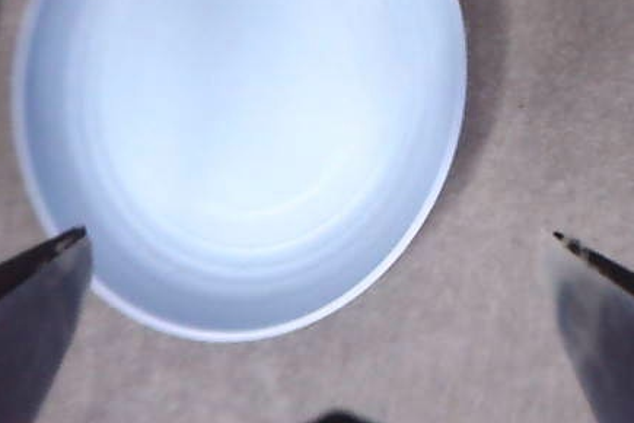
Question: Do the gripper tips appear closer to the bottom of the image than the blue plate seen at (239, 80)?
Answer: yes

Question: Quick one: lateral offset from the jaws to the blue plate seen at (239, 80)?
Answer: left 0.039 m

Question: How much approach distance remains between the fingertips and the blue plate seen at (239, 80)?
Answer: 0.155 m

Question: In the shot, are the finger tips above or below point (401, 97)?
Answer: below

